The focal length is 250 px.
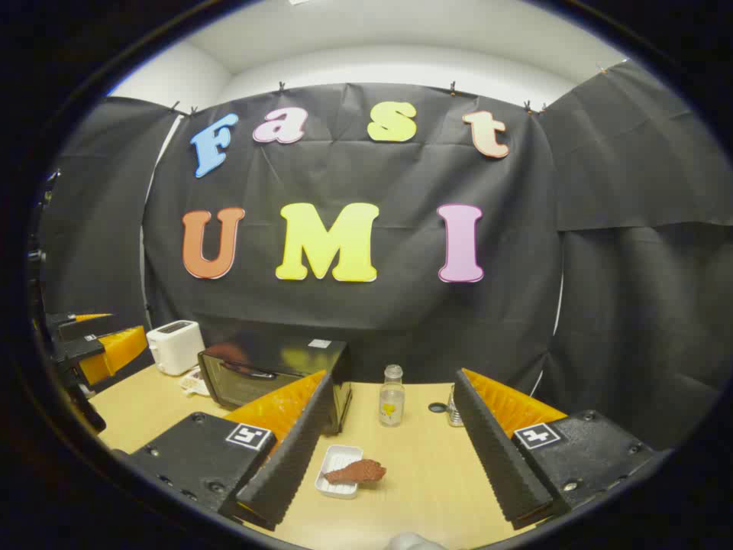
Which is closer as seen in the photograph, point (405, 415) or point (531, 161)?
point (405, 415)

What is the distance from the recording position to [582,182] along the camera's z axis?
0.573 meters

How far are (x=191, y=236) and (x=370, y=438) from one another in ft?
3.512

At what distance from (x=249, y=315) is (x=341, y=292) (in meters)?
0.380

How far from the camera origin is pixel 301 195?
33.74 inches

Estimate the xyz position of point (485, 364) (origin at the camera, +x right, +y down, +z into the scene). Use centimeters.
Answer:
(45.4, 39.6, 81.0)

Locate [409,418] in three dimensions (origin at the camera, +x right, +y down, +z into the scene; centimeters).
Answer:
(10.1, 41.2, 51.6)

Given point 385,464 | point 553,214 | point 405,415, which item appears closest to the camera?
point 385,464

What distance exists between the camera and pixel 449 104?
31.73 inches

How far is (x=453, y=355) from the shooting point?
0.823 m

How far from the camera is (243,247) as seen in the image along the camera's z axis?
2.787ft

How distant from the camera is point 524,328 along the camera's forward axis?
787 mm

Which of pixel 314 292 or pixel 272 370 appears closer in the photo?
pixel 272 370

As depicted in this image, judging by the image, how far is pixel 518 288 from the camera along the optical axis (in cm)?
79.2

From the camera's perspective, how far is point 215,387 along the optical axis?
479 mm

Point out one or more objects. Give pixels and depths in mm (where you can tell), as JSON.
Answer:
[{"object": "small white tray", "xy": [336, 459], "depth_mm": 360}, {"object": "oven", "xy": [266, 373], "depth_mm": 441}, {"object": "small glass bottle", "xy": [391, 396]}]

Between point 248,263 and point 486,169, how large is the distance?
100.4cm

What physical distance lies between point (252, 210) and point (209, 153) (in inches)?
18.63
